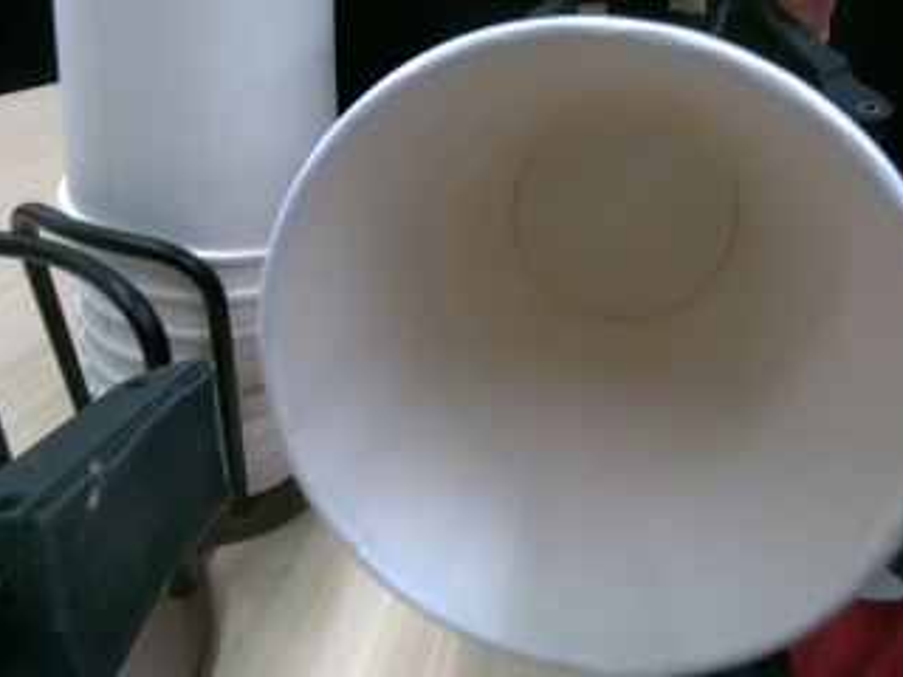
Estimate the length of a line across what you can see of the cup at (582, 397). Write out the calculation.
True size ≈ 8.7 cm
Edge pixels: (458, 625), (765, 63)
Apparent size = sqrt((765 - 458)^2 + (625 - 63)^2) = 640 px
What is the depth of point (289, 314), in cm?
9.1
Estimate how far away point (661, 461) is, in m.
0.120
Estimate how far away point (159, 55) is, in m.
0.151
